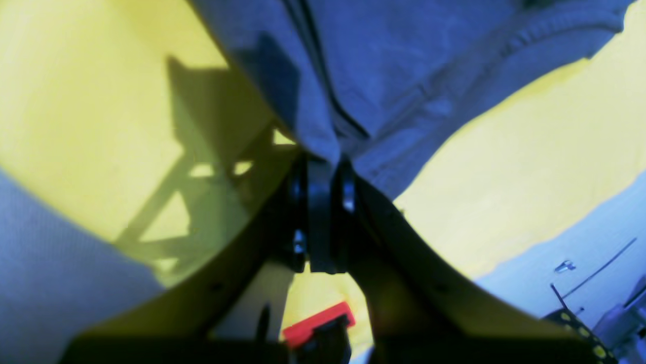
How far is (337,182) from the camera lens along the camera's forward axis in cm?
9.6

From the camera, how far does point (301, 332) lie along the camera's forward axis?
204mm

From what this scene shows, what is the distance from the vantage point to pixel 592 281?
0.399 meters

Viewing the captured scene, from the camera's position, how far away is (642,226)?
0.337m

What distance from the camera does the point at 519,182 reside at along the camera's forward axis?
193 millimetres

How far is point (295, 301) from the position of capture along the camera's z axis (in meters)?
0.189

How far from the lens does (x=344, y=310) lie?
210 mm

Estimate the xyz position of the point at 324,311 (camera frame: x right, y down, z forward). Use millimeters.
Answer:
(1, 96, 208)

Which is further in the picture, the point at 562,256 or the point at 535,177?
the point at 562,256

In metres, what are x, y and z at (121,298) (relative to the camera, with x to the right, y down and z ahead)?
(-0.107, 0.062, 0.150)

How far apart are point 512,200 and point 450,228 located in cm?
5.2

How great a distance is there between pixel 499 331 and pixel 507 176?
169 mm

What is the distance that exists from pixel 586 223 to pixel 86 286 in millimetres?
400

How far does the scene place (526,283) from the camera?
31.4 centimetres

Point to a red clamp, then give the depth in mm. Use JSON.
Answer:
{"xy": [317, 323], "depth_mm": 206}

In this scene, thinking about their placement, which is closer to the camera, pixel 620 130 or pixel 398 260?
pixel 398 260

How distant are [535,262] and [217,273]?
0.338m

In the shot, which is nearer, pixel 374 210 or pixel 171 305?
pixel 171 305
